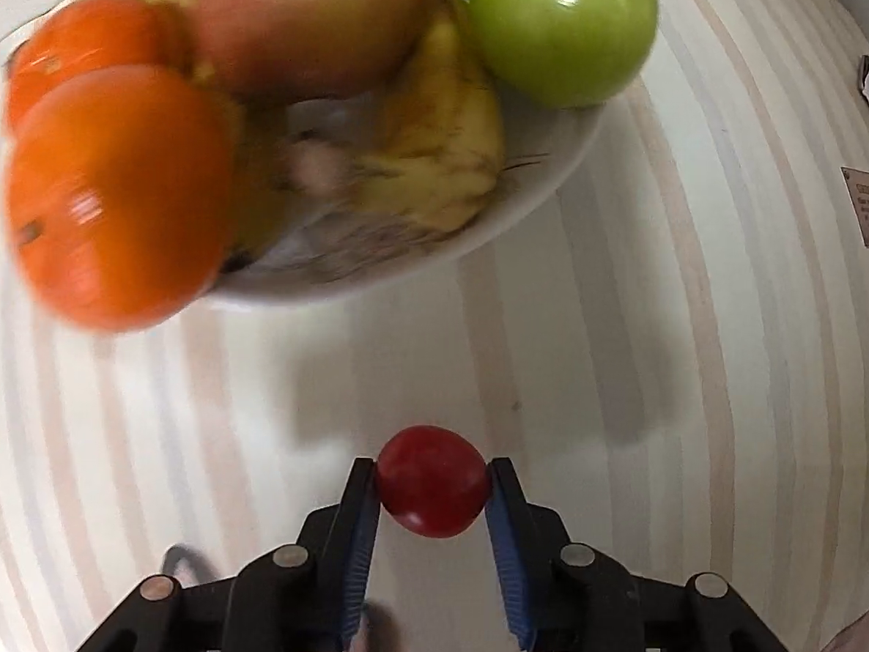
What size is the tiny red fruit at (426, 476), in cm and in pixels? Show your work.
Actual span: about 3.0 cm
Edges: (386, 444), (476, 516)
Span in pixels = sqrt((476 - 386)^2 + (516 - 444)^2) = 115 px
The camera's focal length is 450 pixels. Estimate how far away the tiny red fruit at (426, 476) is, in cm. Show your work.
Depth = focal length * actual span / span in pixels = 450 * 3.0 / 115 = 11.7 cm
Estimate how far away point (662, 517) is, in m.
0.15
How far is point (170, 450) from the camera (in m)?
0.14
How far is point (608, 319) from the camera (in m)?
0.15
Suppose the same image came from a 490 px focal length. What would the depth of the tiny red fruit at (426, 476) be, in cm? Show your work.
Depth = focal length * actual span / span in pixels = 490 * 3.0 / 115 = 12.8 cm
